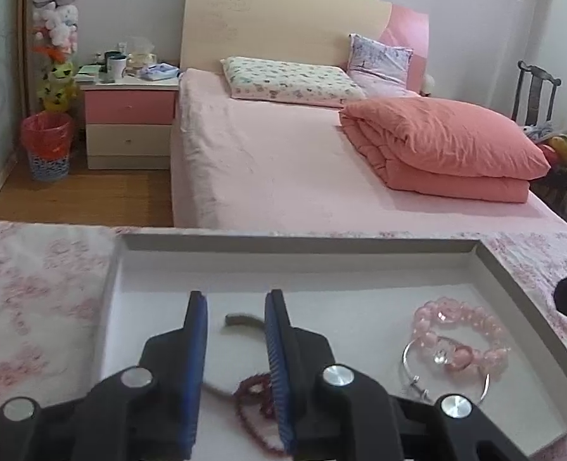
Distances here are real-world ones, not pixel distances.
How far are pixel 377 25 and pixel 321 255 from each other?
7.037 feet

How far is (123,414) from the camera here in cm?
6.3

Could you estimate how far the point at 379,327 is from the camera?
27.8 centimetres

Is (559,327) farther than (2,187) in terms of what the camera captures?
No

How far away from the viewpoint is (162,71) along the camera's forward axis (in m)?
1.718

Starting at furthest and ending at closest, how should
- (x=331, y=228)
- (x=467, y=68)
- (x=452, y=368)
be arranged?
(x=467, y=68)
(x=331, y=228)
(x=452, y=368)

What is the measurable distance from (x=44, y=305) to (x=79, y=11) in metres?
1.997

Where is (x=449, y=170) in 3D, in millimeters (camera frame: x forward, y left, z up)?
(1139, -527, 179)

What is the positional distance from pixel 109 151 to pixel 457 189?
1.541 m

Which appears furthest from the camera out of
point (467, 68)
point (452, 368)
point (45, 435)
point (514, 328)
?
point (467, 68)

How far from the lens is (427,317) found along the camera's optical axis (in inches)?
10.99

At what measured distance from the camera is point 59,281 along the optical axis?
24.9 centimetres

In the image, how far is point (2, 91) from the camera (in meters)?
1.399

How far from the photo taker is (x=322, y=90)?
169.1 centimetres

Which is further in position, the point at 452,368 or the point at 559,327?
the point at 559,327

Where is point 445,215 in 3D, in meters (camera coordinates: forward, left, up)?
(1.132, -0.501, 0.039)

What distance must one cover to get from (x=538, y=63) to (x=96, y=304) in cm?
331.4

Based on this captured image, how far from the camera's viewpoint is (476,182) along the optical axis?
120.1cm

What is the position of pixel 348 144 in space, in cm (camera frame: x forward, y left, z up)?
(142.7, -24.7, 32.0)

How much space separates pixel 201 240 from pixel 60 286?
111 mm

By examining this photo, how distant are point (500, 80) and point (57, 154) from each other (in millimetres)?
3062

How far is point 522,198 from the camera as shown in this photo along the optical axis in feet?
4.249

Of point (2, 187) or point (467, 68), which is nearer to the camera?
point (2, 187)
